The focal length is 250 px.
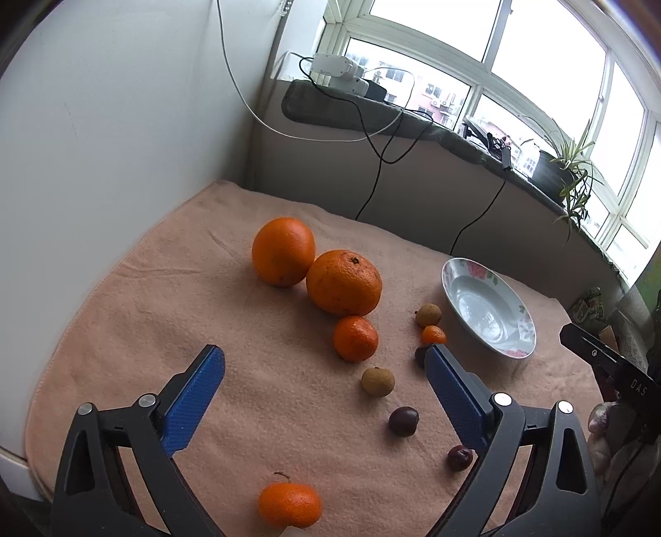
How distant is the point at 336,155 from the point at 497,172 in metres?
0.35

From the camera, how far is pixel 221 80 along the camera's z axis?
0.839 ft

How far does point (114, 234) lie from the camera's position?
7.24 inches

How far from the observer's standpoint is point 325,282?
21.8 centimetres

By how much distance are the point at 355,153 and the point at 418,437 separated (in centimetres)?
47.3

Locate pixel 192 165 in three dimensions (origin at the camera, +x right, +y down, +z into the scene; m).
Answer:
(-0.185, -0.151, 0.294)

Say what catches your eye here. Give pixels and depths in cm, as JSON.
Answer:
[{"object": "tiny orange fruit", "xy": [433, 335], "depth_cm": 23.9}, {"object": "mandarin", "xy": [355, 338], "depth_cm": 20.0}]

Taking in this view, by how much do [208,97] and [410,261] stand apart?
0.37 m

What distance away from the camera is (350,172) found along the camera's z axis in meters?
0.48

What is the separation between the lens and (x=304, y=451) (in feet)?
0.47

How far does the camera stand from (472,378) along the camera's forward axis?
0.08 meters

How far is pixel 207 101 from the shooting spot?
0.828 feet

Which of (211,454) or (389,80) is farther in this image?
(389,80)

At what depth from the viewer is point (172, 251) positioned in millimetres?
246

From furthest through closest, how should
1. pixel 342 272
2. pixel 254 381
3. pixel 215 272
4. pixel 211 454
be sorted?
1. pixel 215 272
2. pixel 342 272
3. pixel 254 381
4. pixel 211 454

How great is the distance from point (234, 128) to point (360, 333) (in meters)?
0.40

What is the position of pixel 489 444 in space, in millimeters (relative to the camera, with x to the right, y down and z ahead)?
(44, 46, 46)

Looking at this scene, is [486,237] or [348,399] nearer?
[348,399]
